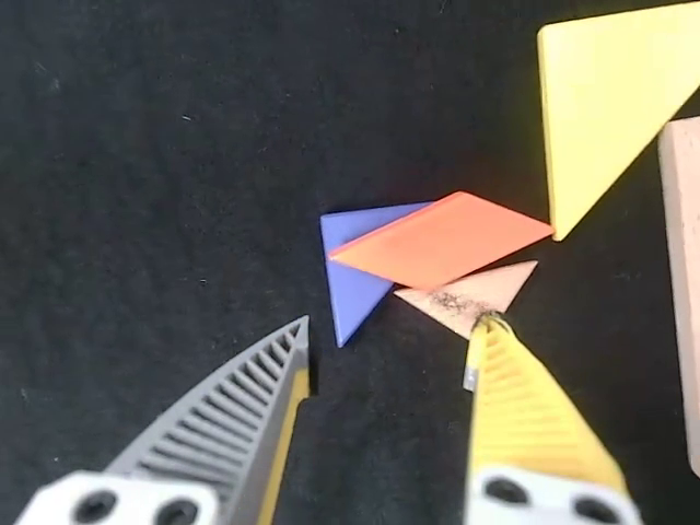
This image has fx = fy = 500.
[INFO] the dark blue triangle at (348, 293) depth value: 17 centimetres
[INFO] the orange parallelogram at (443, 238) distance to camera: 16 centimetres
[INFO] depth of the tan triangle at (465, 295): 17 centimetres
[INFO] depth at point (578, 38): 16 centimetres
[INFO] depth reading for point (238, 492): 8 centimetres
